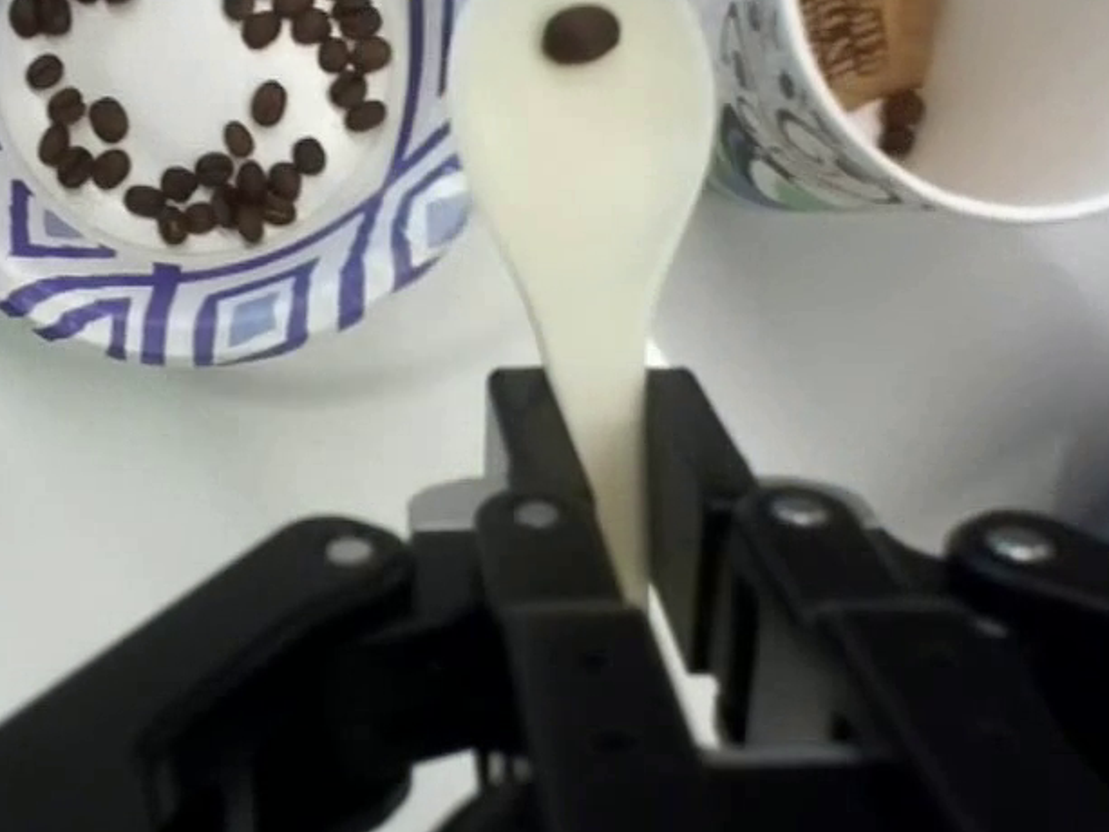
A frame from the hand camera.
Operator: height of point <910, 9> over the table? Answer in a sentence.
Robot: It's 3.8 centimeters up.
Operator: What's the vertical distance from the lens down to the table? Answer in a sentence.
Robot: The camera is at 33.1 centimeters.
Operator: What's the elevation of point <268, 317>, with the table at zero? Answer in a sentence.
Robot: Its height is 4.0 centimeters.
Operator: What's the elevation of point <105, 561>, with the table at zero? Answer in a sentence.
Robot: It's 0.0 centimeters up.
